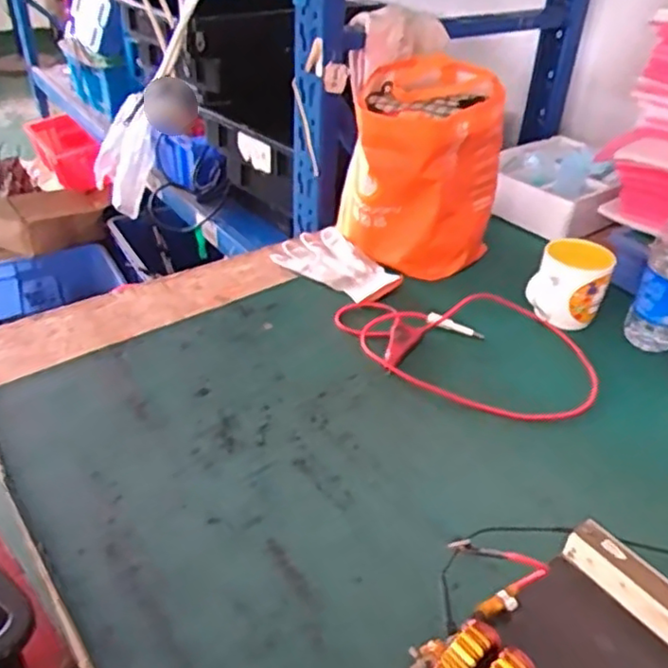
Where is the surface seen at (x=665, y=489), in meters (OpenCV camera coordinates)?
(0.315, 0.148, 0.617)

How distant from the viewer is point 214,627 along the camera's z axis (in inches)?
19.23

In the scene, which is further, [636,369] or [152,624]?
[636,369]

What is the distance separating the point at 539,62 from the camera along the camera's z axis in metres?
1.260

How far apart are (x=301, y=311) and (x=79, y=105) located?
163.9 centimetres

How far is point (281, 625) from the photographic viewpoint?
49.0 cm

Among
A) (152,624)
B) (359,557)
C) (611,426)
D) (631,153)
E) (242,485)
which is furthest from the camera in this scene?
(631,153)

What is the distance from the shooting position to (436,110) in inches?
33.09

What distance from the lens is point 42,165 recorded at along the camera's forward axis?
83.07 inches

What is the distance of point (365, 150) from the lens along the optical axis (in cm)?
81.1

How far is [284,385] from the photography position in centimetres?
70.9

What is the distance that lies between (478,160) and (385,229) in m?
0.152

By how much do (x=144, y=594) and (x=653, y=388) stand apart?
23.27 inches

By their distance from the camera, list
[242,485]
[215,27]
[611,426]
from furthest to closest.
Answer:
[215,27] → [611,426] → [242,485]

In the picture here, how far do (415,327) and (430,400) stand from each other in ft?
0.377

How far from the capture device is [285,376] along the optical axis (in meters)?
0.721

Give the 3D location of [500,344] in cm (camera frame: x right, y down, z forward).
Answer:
(20.3, 1.3, 79.5)

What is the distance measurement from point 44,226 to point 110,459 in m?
1.522

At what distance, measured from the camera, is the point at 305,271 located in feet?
2.935

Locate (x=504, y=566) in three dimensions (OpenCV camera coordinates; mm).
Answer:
(142, 192, 538)

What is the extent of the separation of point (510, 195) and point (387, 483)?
23.51 inches

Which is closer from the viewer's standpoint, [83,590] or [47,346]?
[83,590]

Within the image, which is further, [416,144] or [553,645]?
[416,144]
